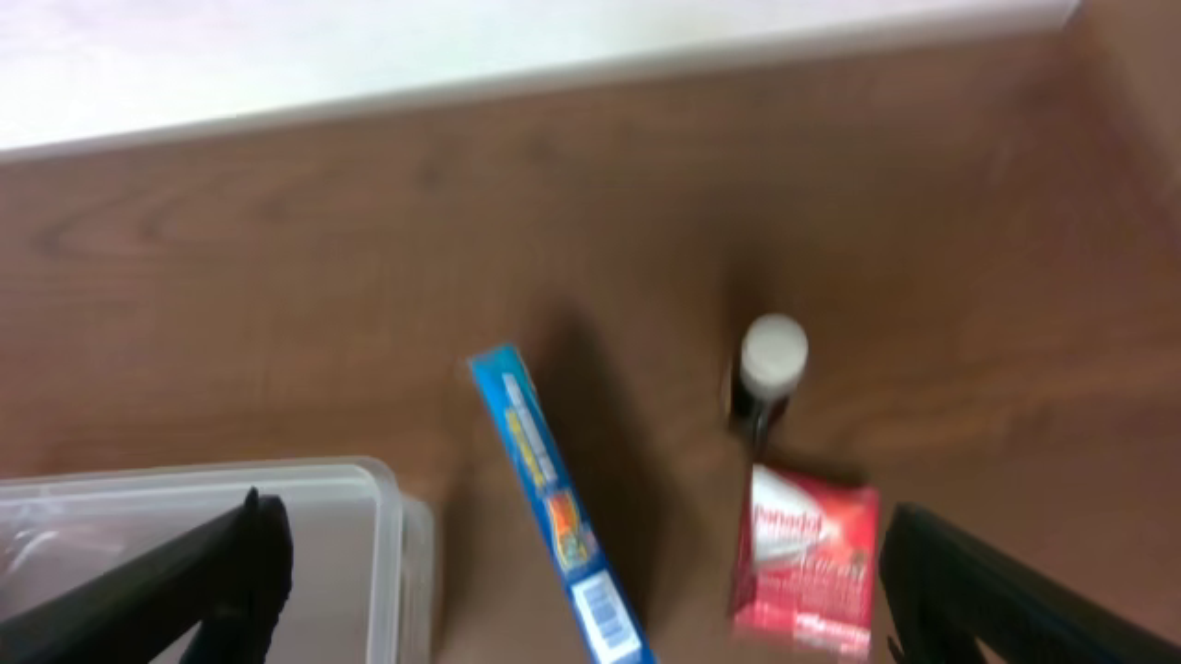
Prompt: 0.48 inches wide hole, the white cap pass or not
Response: no

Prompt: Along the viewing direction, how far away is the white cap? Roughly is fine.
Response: 11 inches

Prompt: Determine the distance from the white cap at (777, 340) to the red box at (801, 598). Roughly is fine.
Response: 6 inches

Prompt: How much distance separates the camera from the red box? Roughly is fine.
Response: 12 inches

